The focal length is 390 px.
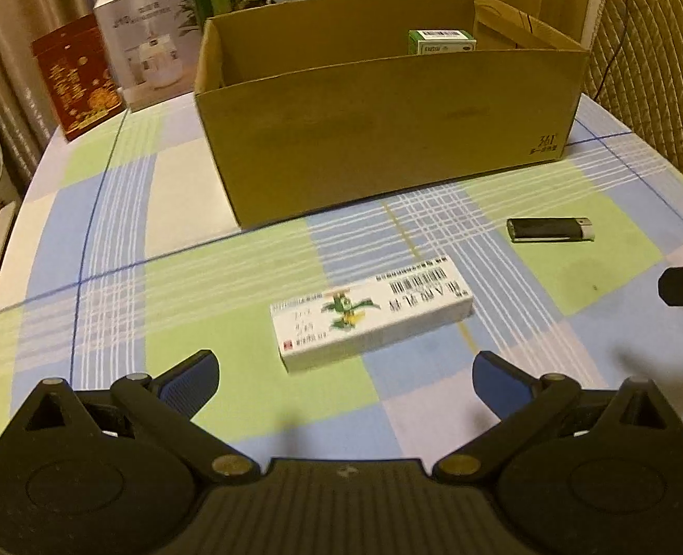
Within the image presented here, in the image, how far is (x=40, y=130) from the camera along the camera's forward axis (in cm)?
109.5

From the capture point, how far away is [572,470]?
0.172ft

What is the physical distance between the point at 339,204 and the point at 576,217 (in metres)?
0.217

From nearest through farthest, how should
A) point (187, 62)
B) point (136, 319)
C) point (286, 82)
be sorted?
point (286, 82) → point (136, 319) → point (187, 62)

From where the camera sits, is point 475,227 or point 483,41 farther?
point 483,41

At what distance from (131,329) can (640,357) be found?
38.0 cm

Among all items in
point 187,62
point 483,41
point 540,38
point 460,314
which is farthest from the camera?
point 187,62

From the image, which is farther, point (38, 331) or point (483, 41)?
point (483, 41)

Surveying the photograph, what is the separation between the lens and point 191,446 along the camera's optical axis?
0.217 ft

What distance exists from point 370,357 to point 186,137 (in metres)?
0.344

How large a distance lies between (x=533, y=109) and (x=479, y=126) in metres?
0.057

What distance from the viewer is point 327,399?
227 millimetres

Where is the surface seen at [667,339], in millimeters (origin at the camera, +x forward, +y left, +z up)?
(220, -253, -52)

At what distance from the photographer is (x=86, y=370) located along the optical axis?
0.794ft

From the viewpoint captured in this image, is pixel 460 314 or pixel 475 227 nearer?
pixel 460 314

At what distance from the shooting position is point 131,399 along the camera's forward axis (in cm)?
8.1

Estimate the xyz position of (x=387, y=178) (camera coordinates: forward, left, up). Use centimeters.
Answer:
(31.5, -3.8, 8.2)

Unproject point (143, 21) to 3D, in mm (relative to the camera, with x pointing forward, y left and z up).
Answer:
(380, 264, 334)

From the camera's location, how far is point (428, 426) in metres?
0.211

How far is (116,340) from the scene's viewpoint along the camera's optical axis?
0.851 ft

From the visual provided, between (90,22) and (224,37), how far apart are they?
0.227 m

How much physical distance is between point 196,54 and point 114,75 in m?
0.129

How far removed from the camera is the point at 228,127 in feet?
0.787
